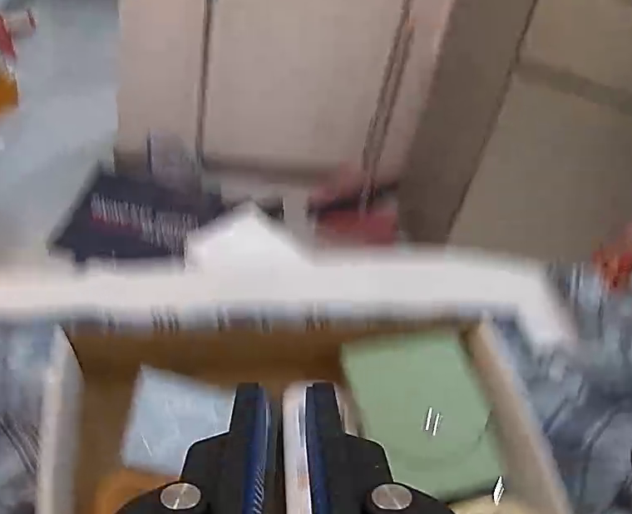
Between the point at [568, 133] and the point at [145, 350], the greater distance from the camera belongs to the point at [568, 133].
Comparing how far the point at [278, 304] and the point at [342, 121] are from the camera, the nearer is the point at [278, 304].
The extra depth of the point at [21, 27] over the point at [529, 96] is 1311 millimetres.
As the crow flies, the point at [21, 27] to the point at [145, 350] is 2940 millimetres.
